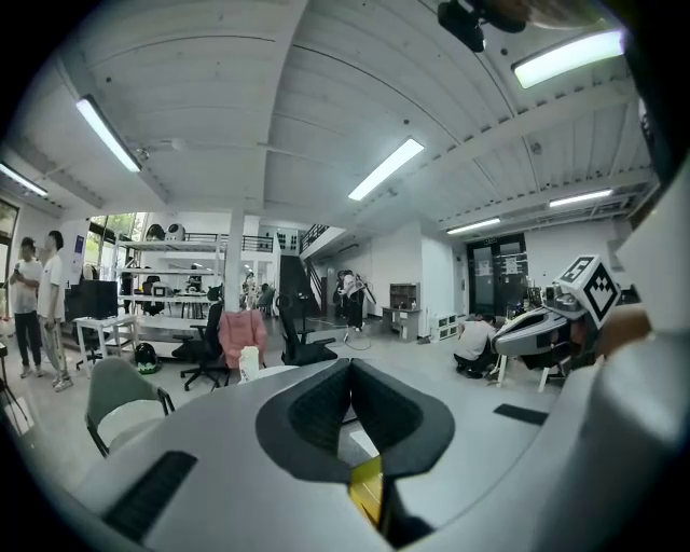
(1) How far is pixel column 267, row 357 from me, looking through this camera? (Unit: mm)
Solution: 2436 mm
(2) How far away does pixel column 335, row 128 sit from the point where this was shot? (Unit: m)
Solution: 1.398 m
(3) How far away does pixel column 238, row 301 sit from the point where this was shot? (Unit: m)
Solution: 2.551 m
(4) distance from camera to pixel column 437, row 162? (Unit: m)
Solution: 1.753 m
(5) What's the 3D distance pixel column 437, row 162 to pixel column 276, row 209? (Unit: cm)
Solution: 285.7 cm
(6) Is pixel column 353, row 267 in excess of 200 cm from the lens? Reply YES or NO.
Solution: YES
